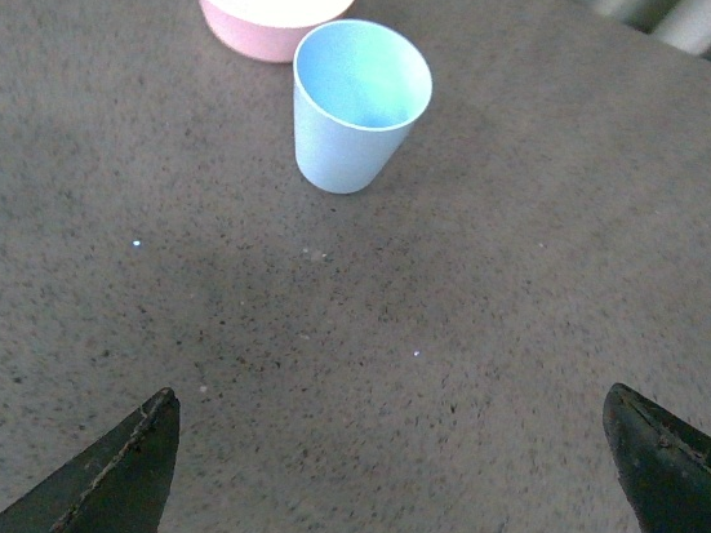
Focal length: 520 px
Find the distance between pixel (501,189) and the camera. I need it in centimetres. ~37.6 cm
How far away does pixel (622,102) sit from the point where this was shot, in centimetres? ~44.8 cm
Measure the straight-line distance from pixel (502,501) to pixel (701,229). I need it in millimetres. ~278 mm
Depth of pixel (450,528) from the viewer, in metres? ~0.270 m
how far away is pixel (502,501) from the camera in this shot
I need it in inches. ~11.1 in
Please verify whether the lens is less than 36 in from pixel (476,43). Yes
